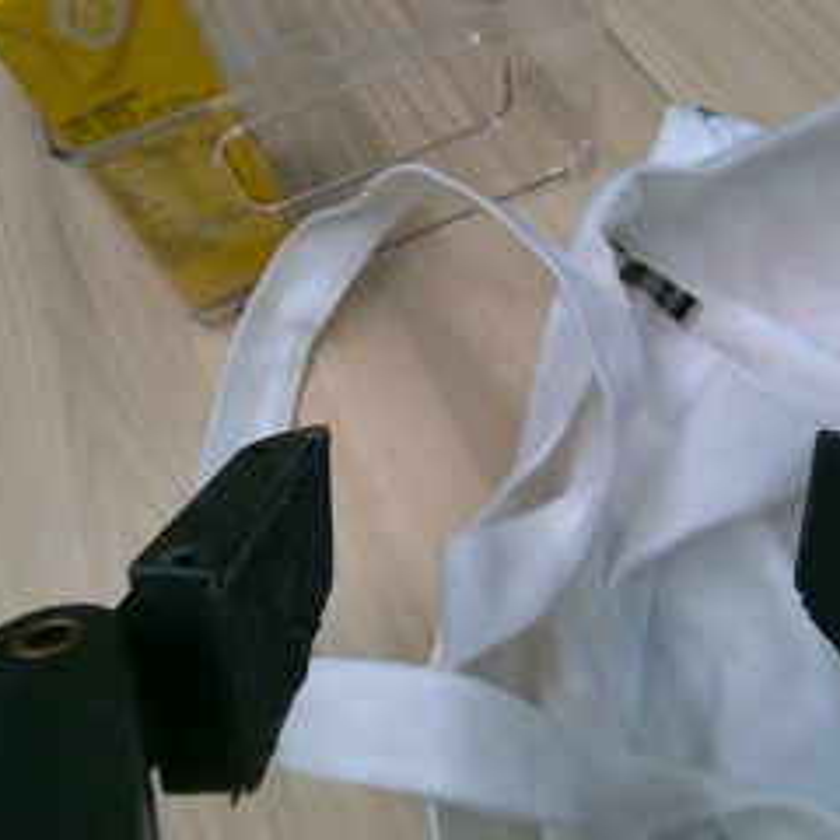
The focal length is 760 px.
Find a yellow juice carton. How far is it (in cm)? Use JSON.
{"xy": [110, 61], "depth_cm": 17.0}
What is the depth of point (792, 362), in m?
0.19
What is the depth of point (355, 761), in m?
0.15
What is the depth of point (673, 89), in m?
0.28
